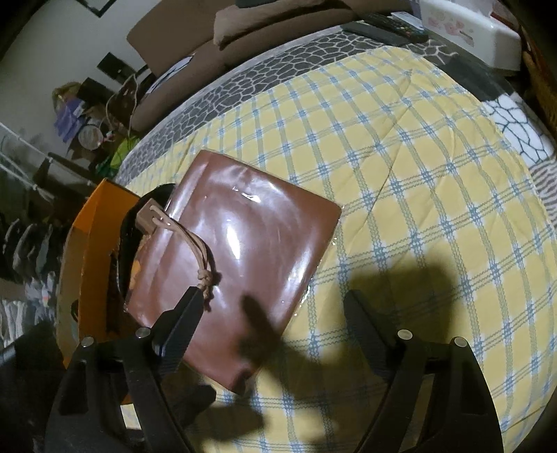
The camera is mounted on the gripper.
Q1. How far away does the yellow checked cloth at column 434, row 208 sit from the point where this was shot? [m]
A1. ~0.126 m

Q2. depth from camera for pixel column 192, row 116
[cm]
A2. ~37.4 cm

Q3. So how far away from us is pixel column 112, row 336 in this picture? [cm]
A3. ~17.6 cm

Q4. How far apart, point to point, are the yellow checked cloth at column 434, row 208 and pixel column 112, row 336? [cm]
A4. ~34.1 cm

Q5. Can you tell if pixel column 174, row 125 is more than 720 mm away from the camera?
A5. no

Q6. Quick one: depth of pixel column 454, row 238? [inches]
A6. ~4.4 in

